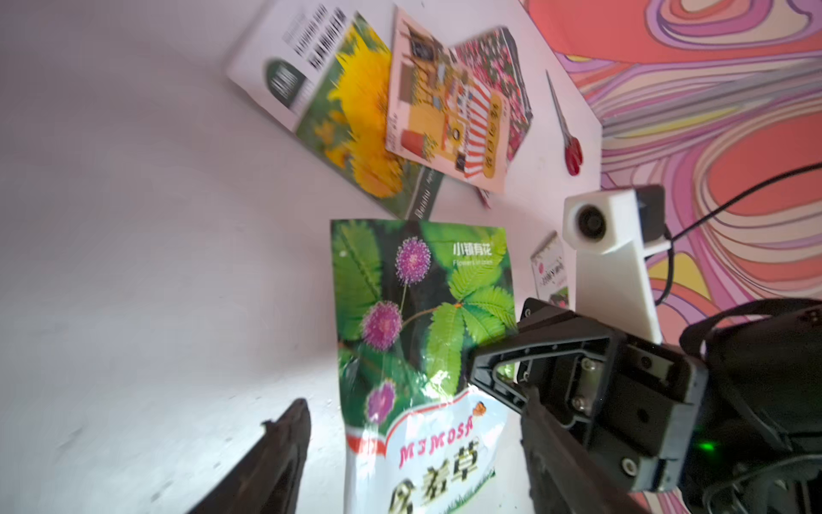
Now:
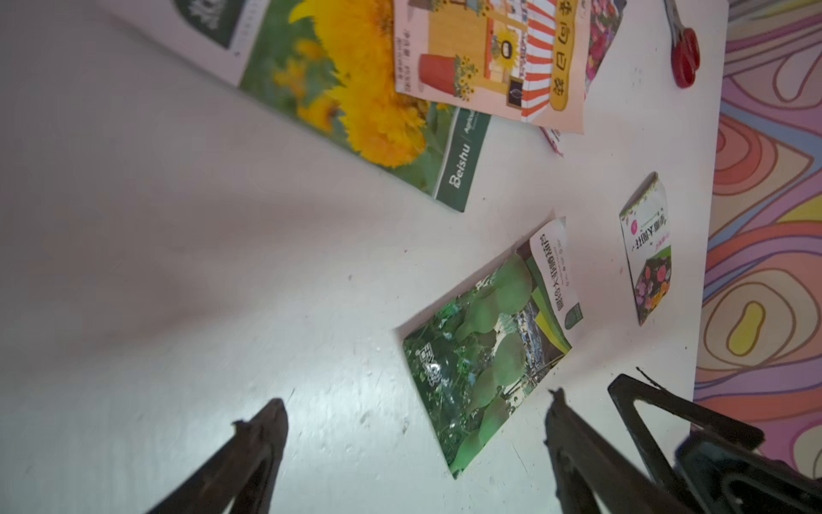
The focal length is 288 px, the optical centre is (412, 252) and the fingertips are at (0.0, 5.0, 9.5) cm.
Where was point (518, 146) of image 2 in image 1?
[461, 198]
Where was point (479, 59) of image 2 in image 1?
[438, 137]
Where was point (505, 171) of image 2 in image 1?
[452, 213]
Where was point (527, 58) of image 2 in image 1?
[468, 141]
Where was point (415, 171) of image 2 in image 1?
[394, 203]
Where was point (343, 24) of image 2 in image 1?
[358, 104]
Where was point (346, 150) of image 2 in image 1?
[352, 181]
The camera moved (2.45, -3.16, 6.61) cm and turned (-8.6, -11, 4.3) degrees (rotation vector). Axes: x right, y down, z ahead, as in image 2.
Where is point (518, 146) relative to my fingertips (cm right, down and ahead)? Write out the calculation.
In image 1: (461, 198)
Lens distortion: small
With the camera's turn undone = (461, 198) rotated by (8.6, 11, -4.3) degrees = (518, 141)
Shift in y = 141 - 146 = -5 px, too small to triangulate
Depth by eye: about 21.5 cm
Right of the camera: about 7.9 cm
Down from the camera: about -7.4 cm
From the fingertips = (right, down, depth) - fingertips = (7.9, -7.4, 21.5) - (0.0, 5.0, 9.5) = (7.9, -12.4, 12.0) cm
Between the fingers? no
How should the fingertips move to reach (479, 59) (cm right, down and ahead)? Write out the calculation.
In image 1: (438, 137)
Lens distortion: small
With the camera's turn undone = (438, 137) rotated by (8.6, 11, -4.3) degrees = (488, 74)
Shift in y = 74 - 59 = 15 px
Pixels from centre = 74 - 252 = -178 px
Depth = (focal length * move down - pixels from centre * move ahead) / shift = (288 * (-3.16) - (-178) * 6.61) / 15 = (-910.08 - (-1176.58)) / 15 = 266.5 / 15 = 17.8 cm
Right of the camera: about 4.2 cm
Down from the camera: about -11.2 cm
From the fingertips = (right, down, depth) - fingertips = (4.2, -11.2, 17.8) - (0.0, 5.0, 9.5) = (4.2, -16.2, 8.3) cm
Between the fingers? no
